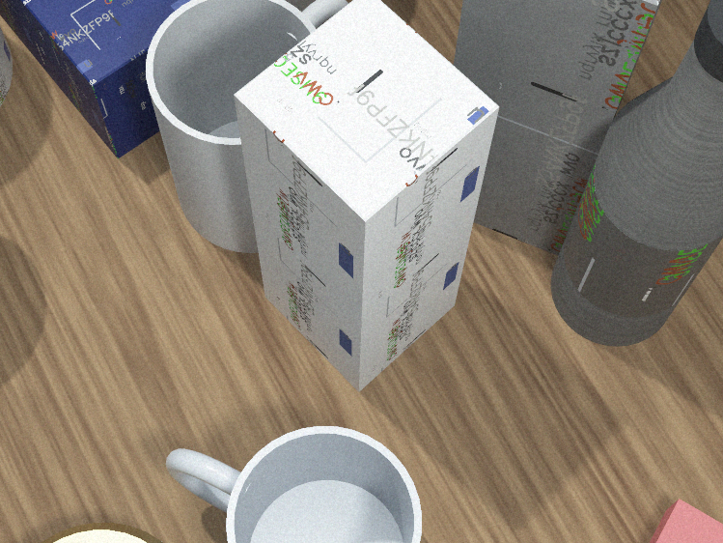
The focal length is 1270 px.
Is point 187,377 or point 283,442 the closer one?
point 283,442

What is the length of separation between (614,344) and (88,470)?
252 mm

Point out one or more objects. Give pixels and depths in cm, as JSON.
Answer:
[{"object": "box", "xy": [363, 184], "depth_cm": 42.3}, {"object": "mug", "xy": [312, 501], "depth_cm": 57.2}, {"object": "bottle", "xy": [664, 185], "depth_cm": 46.8}]

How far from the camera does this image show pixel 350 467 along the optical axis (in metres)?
0.55

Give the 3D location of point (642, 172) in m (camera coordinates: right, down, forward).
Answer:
(0.104, -0.037, 0.471)

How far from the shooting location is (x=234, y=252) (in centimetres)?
62.2

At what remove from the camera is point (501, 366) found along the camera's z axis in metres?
0.60

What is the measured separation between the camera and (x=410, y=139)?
430 millimetres

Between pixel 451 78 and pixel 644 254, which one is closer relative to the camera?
pixel 451 78

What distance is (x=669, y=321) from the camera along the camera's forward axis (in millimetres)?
612

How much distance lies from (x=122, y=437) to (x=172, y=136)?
14.5cm

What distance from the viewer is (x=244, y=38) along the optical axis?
578 mm

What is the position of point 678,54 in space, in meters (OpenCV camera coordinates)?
(0.166, -0.114, 0.669)

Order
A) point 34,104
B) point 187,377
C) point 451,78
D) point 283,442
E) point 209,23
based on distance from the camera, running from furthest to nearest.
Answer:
1. point 34,104
2. point 187,377
3. point 209,23
4. point 283,442
5. point 451,78

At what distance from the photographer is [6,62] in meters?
0.64

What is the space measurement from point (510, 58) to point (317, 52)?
0.09 metres

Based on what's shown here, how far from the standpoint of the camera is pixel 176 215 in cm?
62.9

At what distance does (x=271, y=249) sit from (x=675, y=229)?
0.550 ft
